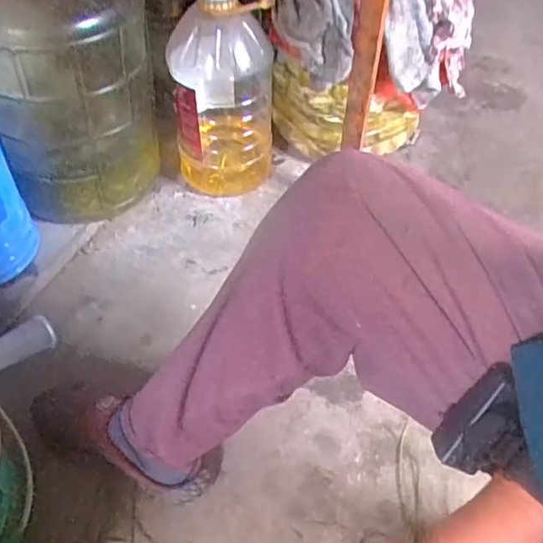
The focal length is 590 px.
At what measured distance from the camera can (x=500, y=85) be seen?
4.144 feet

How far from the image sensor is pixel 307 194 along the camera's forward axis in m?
0.45

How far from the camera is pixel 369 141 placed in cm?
104.2

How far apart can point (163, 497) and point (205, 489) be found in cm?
5.0

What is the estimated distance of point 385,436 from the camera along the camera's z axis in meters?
0.75

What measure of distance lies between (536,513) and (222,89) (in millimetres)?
833

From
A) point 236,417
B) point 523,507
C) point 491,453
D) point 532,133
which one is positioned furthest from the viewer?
point 532,133

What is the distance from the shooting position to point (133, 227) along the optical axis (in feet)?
3.37

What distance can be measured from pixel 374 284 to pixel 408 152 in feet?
2.51

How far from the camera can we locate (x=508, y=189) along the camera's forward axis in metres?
1.08

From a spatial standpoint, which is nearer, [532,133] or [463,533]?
[463,533]

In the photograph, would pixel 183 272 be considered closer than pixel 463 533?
No

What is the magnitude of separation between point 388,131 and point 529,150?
0.29 metres

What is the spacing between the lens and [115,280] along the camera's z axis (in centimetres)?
94.5

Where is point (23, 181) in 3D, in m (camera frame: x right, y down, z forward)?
(-0.382, -0.139, 0.903)

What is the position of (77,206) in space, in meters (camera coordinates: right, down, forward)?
(-0.313, -0.105, 0.946)

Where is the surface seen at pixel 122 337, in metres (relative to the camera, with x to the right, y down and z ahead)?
(-0.215, 0.096, 0.848)

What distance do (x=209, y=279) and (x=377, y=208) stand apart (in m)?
0.55

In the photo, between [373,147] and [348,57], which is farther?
[373,147]

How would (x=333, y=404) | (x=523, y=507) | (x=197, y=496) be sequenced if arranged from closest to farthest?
(x=523, y=507) < (x=197, y=496) < (x=333, y=404)

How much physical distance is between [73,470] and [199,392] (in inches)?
9.86

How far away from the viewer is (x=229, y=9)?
876 millimetres

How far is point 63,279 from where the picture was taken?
0.95 m
